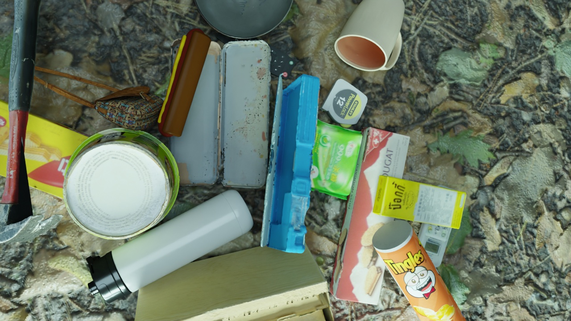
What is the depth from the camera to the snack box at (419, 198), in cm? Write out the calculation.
Opposite edges: (375, 194), (463, 211)
Actual span across the line of sight: about 13.9 cm
Span in the image = sqrt((463 - 375)^2 + (211 - 194)^2) = 90 px
Focal length: about 410 px
Distance from the camera = focal length * actual span / span in the image = 410 * 13.9 / 90 = 63.3 cm
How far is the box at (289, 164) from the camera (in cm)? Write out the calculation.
Opposite edges: (302, 74), (285, 251)
Actual span across the line of sight: about 25.4 cm
Span in the image = sqrt((302 - 285)^2 + (251 - 74)^2) = 178 px
Distance from the camera = focal length * actual span / span in the image = 410 * 25.4 / 178 = 58.5 cm
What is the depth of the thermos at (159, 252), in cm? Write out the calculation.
Opposite edges: (88, 287), (248, 209)
Actual span across the line of sight: about 25.6 cm
Span in the image = sqrt((248 - 88)^2 + (287 - 209)^2) = 178 px
Distance from the camera = focal length * actual span / span in the image = 410 * 25.6 / 178 = 59.0 cm
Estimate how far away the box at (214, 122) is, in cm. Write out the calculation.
Opposite edges: (232, 41), (227, 187)
Actual span across the line of sight: about 21.5 cm
Span in the image = sqrt((232 - 227)^2 + (187 - 41)^2) = 146 px
Distance from the camera = focal length * actual span / span in the image = 410 * 21.5 / 146 = 60.4 cm
